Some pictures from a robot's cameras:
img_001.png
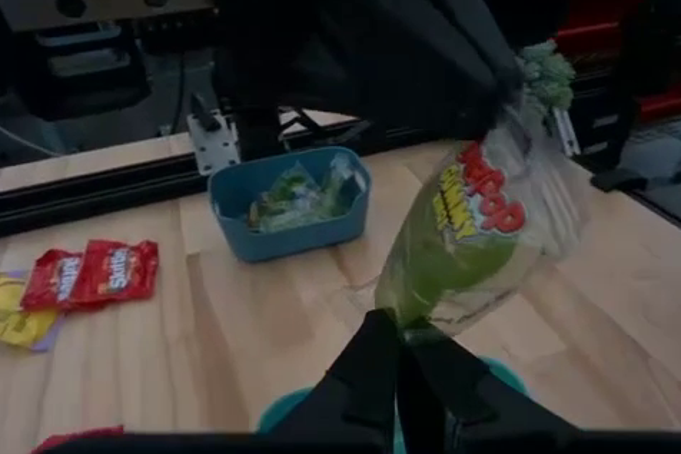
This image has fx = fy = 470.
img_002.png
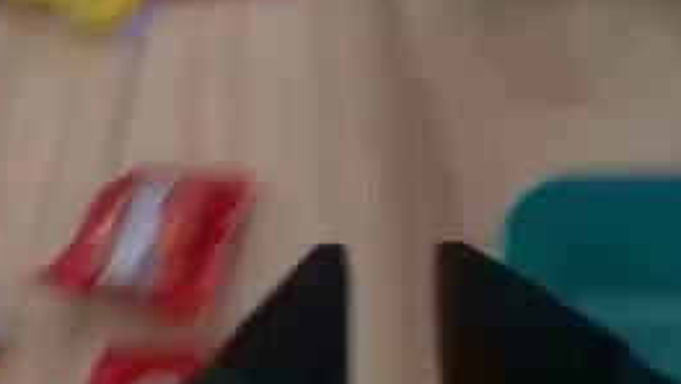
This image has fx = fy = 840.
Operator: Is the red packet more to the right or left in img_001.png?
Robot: left
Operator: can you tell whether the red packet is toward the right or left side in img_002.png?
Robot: left
